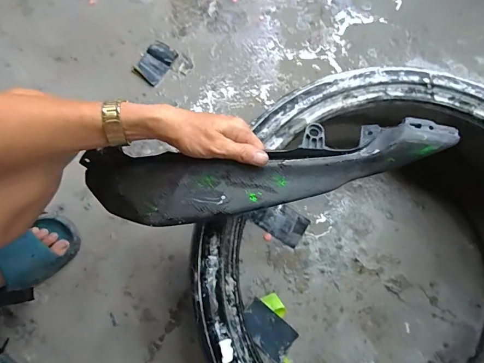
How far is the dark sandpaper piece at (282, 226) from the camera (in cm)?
74.2
